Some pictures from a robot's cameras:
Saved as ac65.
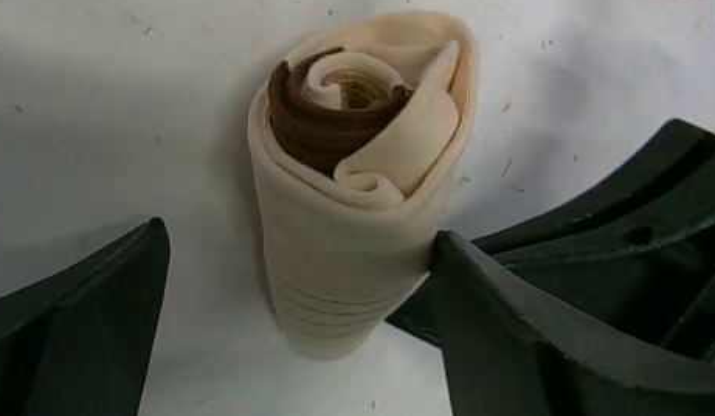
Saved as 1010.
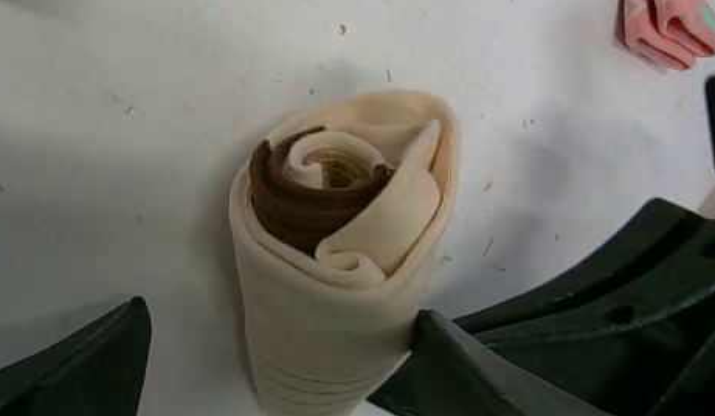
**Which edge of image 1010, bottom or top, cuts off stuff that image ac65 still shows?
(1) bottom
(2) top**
1

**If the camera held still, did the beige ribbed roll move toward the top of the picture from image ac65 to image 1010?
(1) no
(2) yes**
1

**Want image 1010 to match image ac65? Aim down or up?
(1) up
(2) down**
2

